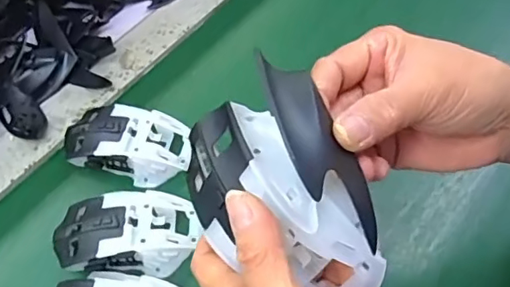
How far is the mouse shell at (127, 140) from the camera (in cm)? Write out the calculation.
Edge pixels: (67, 128), (187, 169)
Actual size ≈ 11.0 cm
Size in pixels = √((187 - 67)² + (169 - 128)²) = 127 px
Focal length ≈ 530 px
Depth = focal length · actual size / size in pixels = 530 · 11.0 / 127 = 45.9 cm
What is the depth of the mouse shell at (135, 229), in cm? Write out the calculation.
Edge pixels: (56, 228), (199, 239)
Actual size ≈ 11.2 cm
Size in pixels = √((199 - 56)² + (239 - 228)²) = 143 px
Depth = focal length · actual size / size in pixels = 530 · 11.2 / 143 = 41.5 cm
